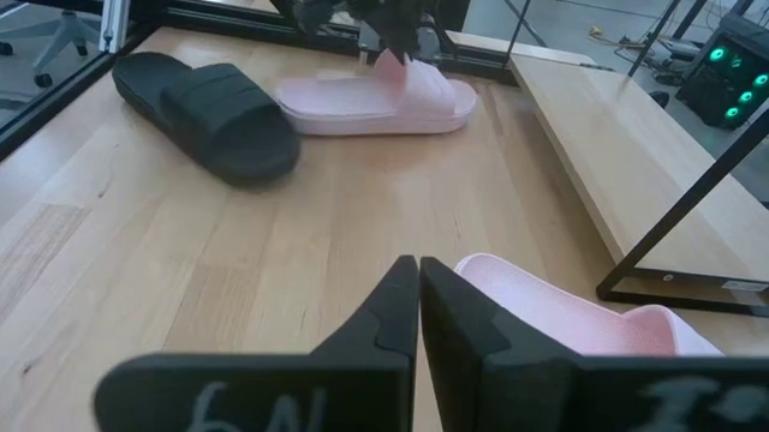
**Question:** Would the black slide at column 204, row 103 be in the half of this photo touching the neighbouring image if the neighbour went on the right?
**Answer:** no

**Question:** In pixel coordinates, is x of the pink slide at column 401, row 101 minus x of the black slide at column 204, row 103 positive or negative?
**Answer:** positive

